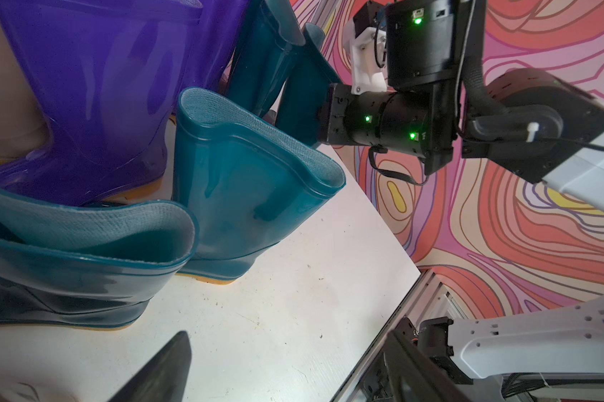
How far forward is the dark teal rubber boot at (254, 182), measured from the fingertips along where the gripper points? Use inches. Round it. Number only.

6

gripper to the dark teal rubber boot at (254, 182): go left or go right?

left

